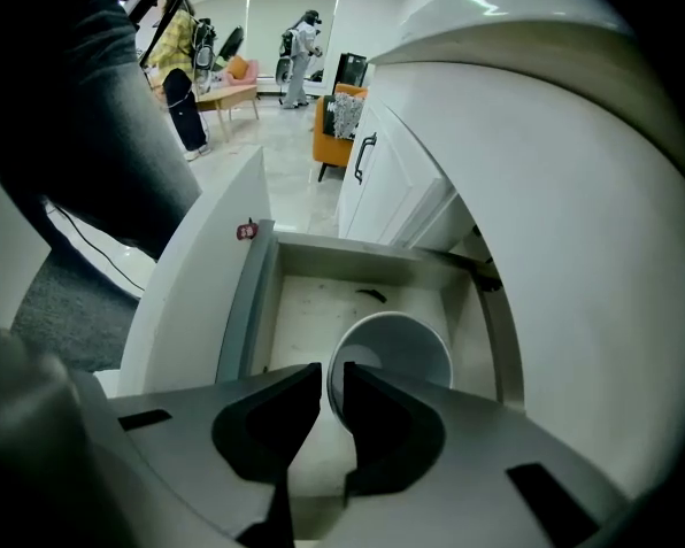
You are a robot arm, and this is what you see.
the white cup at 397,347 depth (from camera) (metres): 0.119
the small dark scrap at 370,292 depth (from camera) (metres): 0.206
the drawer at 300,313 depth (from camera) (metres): 0.181
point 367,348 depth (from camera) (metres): 0.123
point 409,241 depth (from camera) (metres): 0.198
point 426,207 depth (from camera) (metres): 0.155
